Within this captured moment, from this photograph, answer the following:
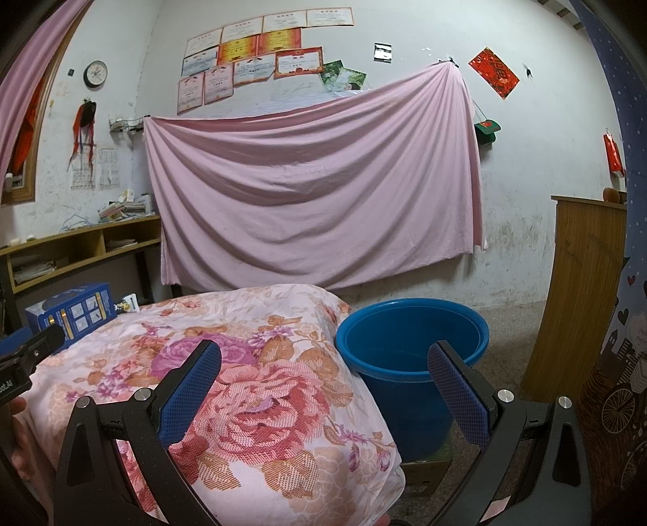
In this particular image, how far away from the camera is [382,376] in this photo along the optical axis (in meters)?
0.286

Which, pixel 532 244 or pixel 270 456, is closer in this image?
pixel 270 456

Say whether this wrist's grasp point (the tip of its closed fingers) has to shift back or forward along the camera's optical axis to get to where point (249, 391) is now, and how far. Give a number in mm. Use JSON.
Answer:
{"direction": "forward", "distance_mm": 70}

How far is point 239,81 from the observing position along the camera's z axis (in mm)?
1075

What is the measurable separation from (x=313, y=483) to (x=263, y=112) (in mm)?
1438

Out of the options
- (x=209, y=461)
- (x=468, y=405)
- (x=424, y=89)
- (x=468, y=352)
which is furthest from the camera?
(x=424, y=89)

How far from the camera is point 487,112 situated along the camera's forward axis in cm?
99.9

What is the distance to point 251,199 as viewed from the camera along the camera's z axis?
3.934 feet

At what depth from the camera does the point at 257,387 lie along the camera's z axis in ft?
0.677

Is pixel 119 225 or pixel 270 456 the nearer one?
pixel 270 456

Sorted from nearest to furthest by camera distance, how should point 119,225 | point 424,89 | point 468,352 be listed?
1. point 468,352
2. point 119,225
3. point 424,89

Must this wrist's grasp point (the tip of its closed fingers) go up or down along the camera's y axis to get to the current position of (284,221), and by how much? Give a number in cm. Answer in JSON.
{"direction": "up", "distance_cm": 27.6}

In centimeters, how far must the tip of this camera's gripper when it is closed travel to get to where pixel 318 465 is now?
9.9

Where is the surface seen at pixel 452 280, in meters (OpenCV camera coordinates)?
(0.747, 0.061, 1.276)

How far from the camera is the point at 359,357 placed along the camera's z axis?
460 mm

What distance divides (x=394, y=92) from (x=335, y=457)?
1421 millimetres

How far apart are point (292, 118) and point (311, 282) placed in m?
0.836

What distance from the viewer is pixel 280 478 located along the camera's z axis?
0.115 m

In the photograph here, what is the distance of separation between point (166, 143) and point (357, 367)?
1501 millimetres

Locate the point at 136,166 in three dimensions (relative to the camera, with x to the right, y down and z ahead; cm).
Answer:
(-123.0, -69.0, 121.6)

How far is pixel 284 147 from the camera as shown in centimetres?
111.8

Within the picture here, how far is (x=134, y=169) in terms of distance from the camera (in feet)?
4.004

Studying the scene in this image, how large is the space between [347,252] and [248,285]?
52.8 cm

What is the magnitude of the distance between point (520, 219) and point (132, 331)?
1.786 m

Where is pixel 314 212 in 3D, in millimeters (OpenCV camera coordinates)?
(-30, -277, 1195)

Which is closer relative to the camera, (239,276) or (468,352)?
(468,352)

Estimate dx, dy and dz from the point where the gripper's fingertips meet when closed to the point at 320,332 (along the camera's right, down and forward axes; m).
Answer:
(-0.001, 0.051, 0.208)
